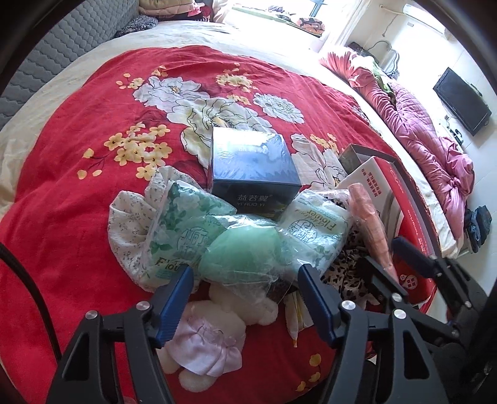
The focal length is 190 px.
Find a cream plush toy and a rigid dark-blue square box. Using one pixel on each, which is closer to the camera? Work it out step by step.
Cream plush toy: at (236, 311), depth ≈ 12.6 cm
Rigid dark-blue square box: at (253, 168), depth ≈ 15.1 cm
Compare the depths: 12.6 < 15.1
Answer: cream plush toy
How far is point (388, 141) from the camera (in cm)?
51.3
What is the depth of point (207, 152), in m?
0.227
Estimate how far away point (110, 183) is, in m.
0.159
